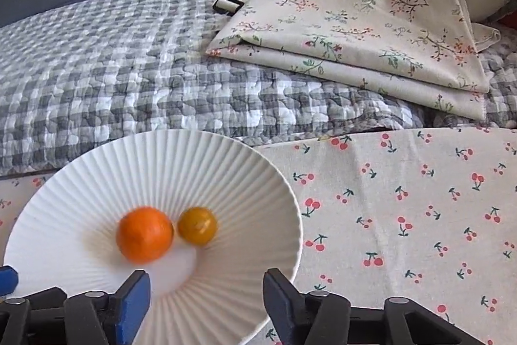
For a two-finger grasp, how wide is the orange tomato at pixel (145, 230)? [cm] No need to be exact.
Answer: Approximately 4 centimetres.
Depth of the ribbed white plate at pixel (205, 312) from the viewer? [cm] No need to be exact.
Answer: 22 centimetres.
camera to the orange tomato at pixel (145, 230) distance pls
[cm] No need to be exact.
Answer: It's 26 centimetres away.
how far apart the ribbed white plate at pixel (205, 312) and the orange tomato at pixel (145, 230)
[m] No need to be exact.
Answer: About 0.07 metres.
